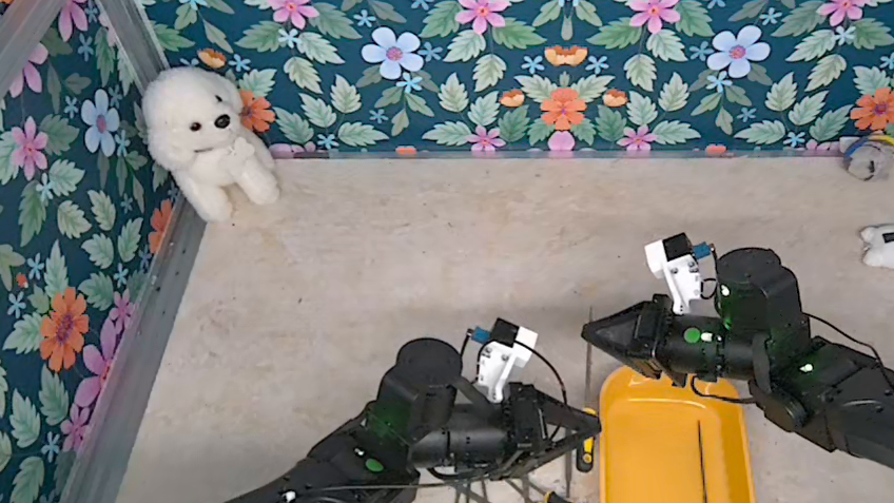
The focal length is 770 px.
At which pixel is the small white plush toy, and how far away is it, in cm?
(882, 246), 108.3 cm
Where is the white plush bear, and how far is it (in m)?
(191, 117), 1.035 m
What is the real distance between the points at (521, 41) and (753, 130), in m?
0.407
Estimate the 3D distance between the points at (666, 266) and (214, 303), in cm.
63.5
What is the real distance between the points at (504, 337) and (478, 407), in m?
0.117
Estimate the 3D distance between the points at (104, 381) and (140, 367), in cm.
5.8
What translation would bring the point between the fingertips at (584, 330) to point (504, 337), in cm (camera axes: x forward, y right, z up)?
-4.6, -8.3, -0.1
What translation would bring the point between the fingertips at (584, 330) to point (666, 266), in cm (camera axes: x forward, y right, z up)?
-2.5, 8.2, 6.9
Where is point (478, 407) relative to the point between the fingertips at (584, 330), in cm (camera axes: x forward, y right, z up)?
-15.3, -10.3, -4.5
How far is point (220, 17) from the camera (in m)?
1.069
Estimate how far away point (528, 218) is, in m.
1.156
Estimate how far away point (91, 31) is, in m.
1.011
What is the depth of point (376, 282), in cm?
109.1
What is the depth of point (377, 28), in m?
1.090
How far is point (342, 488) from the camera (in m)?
0.599
